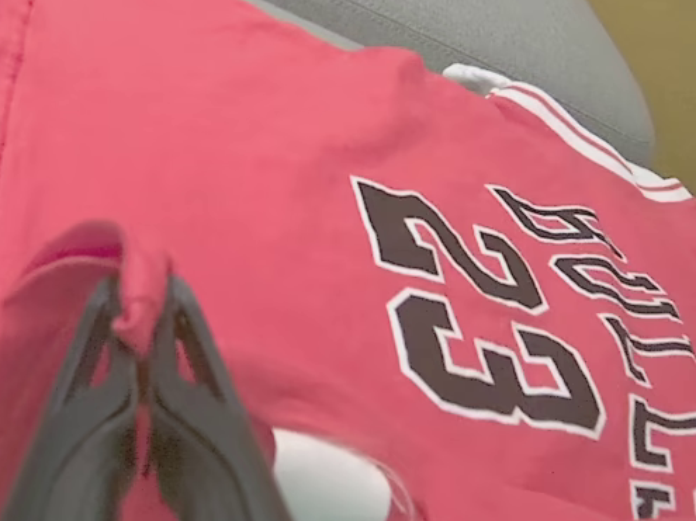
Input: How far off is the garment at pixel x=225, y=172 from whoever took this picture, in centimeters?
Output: Approximately 22 cm.
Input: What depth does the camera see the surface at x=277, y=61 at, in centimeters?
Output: Around 29 cm.
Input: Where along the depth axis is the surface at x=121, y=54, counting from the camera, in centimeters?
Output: Roughly 22 cm.
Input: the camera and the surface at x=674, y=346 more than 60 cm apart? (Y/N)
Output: N
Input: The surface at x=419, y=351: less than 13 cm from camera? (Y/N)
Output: N
